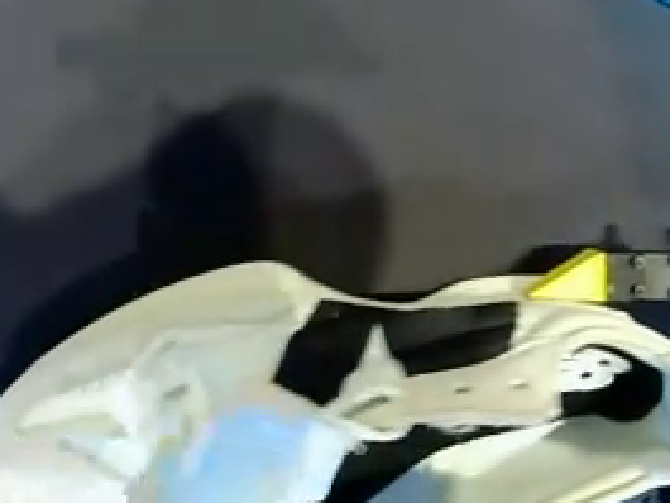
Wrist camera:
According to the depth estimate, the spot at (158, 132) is 206 mm from the camera.
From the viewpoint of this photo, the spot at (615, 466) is 189 mm away.
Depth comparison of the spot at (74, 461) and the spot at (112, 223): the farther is the spot at (112, 223).
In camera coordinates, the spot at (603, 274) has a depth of 210 mm.
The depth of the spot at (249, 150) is 218 mm.
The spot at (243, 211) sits 218 mm from the camera.
